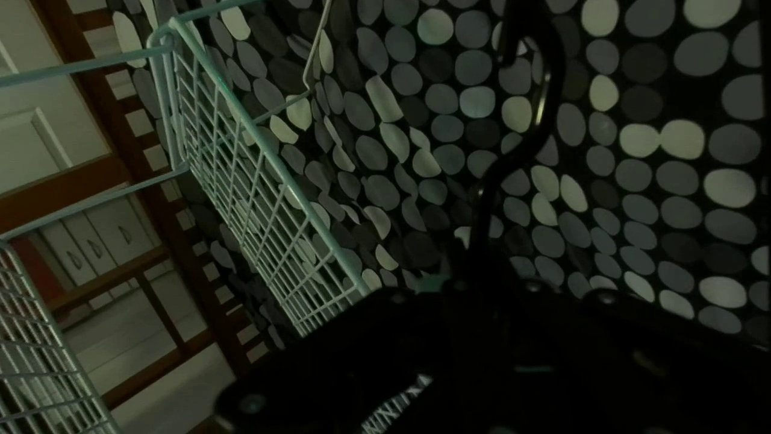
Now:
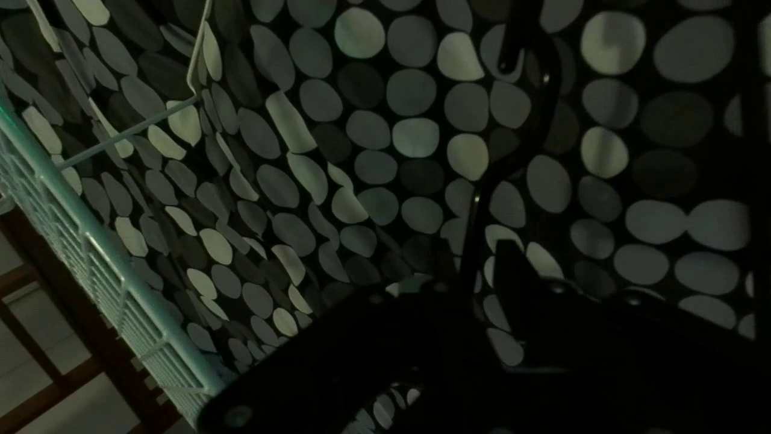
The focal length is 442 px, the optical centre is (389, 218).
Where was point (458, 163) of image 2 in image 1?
[510, 120]
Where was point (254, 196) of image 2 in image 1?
[351, 168]
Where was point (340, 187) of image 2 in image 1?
[418, 148]
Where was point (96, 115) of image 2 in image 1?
[230, 112]
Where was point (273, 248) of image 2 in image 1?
[365, 209]
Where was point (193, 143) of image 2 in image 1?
[304, 129]
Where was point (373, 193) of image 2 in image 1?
[445, 149]
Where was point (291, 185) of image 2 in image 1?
[382, 151]
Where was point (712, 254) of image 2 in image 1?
[681, 158]
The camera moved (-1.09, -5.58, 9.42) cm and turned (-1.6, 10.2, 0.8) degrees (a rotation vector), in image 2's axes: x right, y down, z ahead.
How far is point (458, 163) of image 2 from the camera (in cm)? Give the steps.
Same point in image 1: (510, 120)
Lens distortion: small
Corrected for the turn = (510, 120) rotated by (1.6, -10.2, -0.8) degrees = (428, 109)
Disparity in y = 109 - 163 = -54 px
Pixels from centre = 109 - 218 = -109 px
Depth = (focal length * move down - pixels from centre * move ahead) / disparity = (442 * (-5.58) - (-109) * 9.42) / (-54) = (-2466.36 - (-1026.78)) / (-54) = -1439.58 / (-54) = 26.7 cm
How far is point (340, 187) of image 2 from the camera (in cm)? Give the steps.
Same point in image 1: (418, 148)
Lens distortion: small
Corrected for the turn = (418, 148) rotated by (1.6, -10.2, -0.8) degrees = (338, 135)
Disparity in y = 135 - 187 = -52 px
Pixels from centre = 135 - 218 = -83 px
Depth = (focal length * move down - pixels from centre * move ahead) / disparity = (442 * (-5.58) - (-83) * 9.42) / (-52) = (-2466.36 - (-781.86)) / (-52) = -1684.5 / (-52) = 32.4 cm
